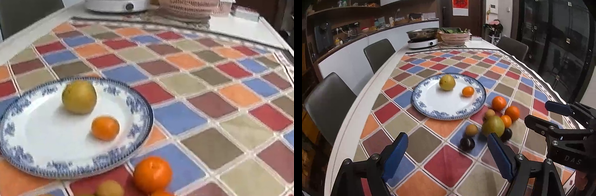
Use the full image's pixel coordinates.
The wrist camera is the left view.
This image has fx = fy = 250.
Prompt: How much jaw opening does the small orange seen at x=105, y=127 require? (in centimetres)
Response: 3.7 cm, roughly.

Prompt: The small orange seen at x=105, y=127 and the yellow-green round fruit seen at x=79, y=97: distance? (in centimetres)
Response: That's roughly 6.2 cm.

